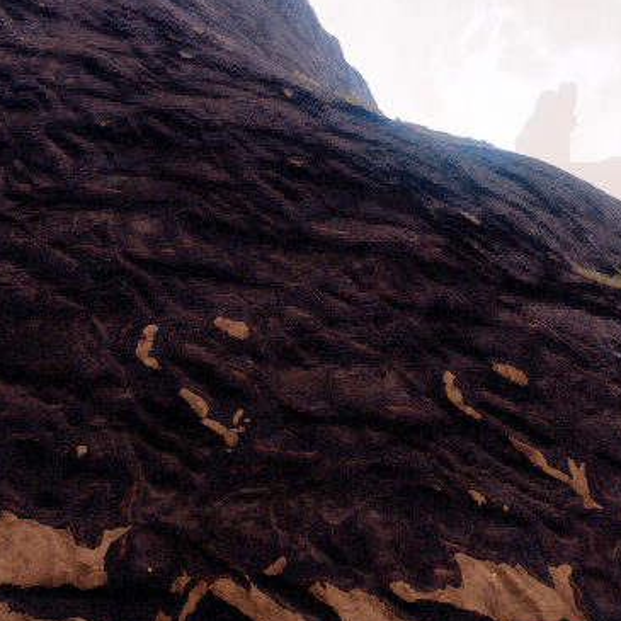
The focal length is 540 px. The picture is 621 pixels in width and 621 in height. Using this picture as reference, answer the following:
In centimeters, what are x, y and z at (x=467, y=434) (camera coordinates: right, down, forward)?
(146, 114, 494)

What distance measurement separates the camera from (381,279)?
6816 millimetres

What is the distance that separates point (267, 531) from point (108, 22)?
11855mm

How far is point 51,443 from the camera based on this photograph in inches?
167

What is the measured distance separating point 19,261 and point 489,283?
558 centimetres

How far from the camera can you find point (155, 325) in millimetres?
5541

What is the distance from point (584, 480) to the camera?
465 centimetres

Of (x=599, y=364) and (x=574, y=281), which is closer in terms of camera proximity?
(x=599, y=364)

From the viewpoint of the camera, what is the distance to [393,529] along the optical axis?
3930 millimetres

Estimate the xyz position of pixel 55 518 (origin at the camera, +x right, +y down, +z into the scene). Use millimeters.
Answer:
(-1604, 1316, 3727)

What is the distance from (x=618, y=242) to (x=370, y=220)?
7.05 metres

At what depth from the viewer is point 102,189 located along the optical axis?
24.1 ft

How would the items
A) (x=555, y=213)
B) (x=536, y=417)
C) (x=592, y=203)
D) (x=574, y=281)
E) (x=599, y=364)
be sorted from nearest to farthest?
1. (x=536, y=417)
2. (x=599, y=364)
3. (x=574, y=281)
4. (x=555, y=213)
5. (x=592, y=203)

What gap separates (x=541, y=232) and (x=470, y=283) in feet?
13.1

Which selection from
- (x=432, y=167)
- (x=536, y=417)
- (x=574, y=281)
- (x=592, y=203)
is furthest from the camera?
(x=592, y=203)

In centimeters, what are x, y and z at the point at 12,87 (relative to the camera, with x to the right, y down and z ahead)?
(-467, -356, 905)

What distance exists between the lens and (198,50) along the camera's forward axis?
1229 cm

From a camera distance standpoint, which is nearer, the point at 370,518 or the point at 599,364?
the point at 370,518

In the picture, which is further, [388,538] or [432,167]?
[432,167]

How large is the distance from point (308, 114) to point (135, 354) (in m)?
7.07

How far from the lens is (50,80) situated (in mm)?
9409

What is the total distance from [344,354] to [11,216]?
4.24 metres

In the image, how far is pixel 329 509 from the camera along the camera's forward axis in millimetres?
4011
